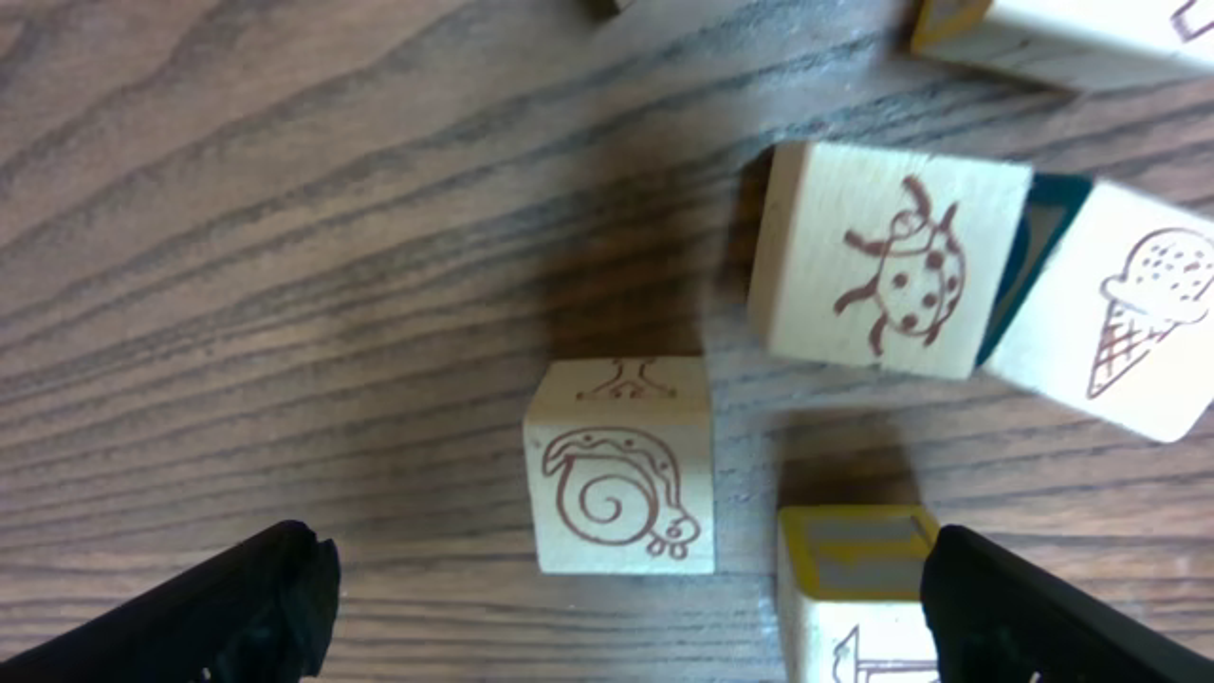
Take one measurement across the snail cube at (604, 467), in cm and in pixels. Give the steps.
Physical size: about 2.9 cm
Opposite edges: (529, 470), (713, 464)
Size in the image = sqrt((713 - 529)^2 + (470 - 464)^2) = 184 px
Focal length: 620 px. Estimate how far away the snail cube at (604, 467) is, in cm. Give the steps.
Depth = focal length * physical size / size in the image = 620 * 2.9 / 184 = 9.8 cm
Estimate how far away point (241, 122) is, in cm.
11.9
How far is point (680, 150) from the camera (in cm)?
11.2
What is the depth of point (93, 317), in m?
0.136
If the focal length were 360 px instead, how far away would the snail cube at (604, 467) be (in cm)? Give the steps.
Depth = focal length * physical size / size in the image = 360 * 2.9 / 184 = 5.7 cm
